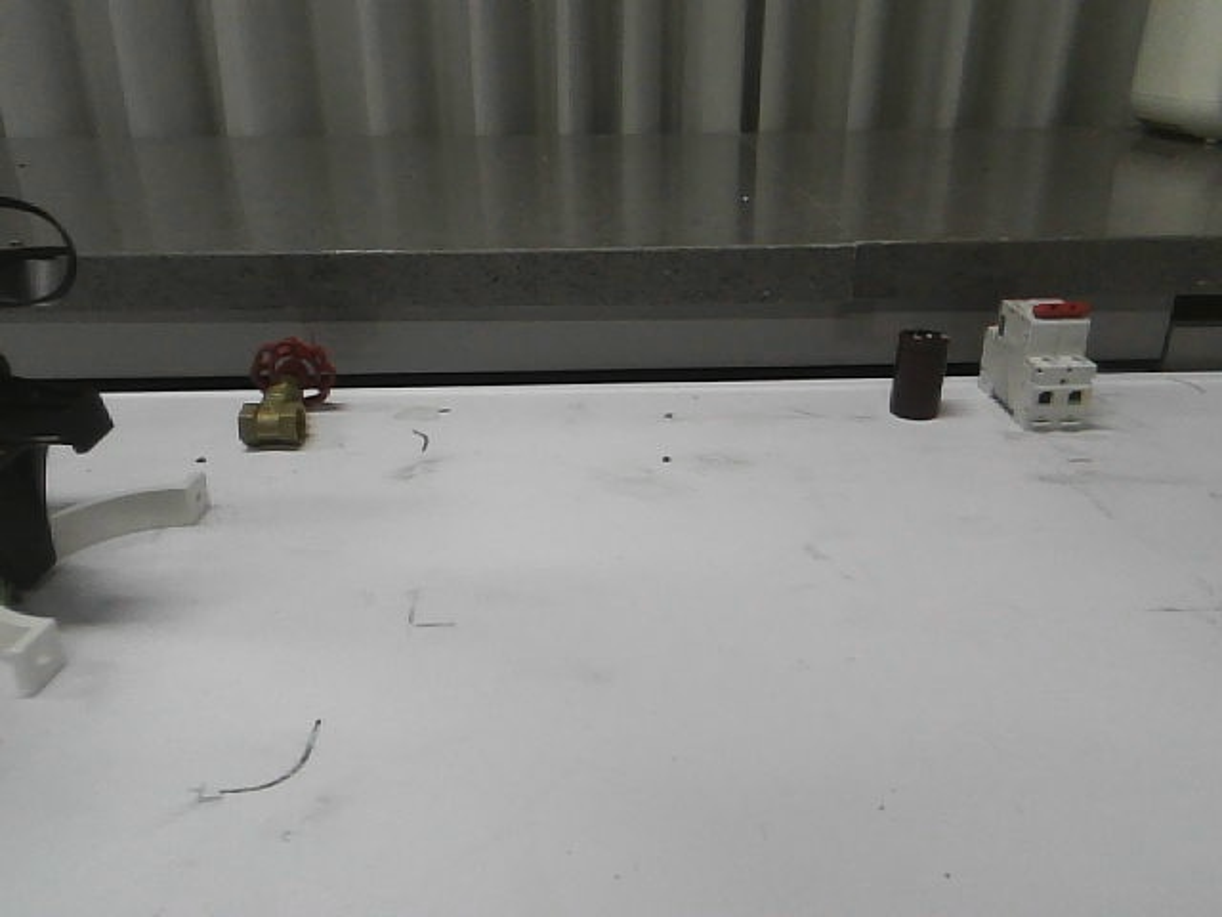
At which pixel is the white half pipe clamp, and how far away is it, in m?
(75, 528), 0.449 m
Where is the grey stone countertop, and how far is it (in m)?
(159, 224), 1.263 m
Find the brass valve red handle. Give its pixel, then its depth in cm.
(291, 373), 59.9 cm
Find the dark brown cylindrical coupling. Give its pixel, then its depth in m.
(917, 388), 0.579 m
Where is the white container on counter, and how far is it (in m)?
(1177, 77), 1.012 m
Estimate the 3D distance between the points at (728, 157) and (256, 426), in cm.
83.7
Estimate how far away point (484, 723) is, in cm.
34.8
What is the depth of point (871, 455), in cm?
54.9
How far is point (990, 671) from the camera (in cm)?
37.1
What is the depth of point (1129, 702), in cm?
35.3
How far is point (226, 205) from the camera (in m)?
1.327
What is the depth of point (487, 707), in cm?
35.5
